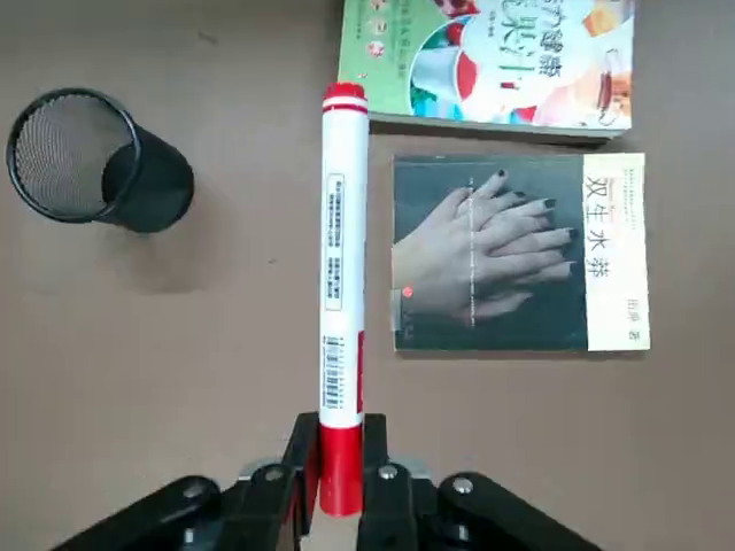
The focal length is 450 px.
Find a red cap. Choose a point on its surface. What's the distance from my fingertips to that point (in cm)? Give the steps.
Where the fingertips would meet: at (344, 433), depth ≈ 15.6 cm
Red cap: at (340, 490), depth ≈ 13.7 cm
Forward = object depth - fingertip depth = 13.7 - 15.6 = -1.9 cm
Right of the fingertips ≈ 0.0 cm
Down from the fingertips ≈ 1.2 cm
Straight-line distance = √(forward² + right² + down²) = √((-1.9)² + 0.0² + 1.2²) = 2.2 cm
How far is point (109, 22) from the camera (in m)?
0.388
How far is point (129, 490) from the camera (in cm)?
39.0
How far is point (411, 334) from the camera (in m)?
0.373
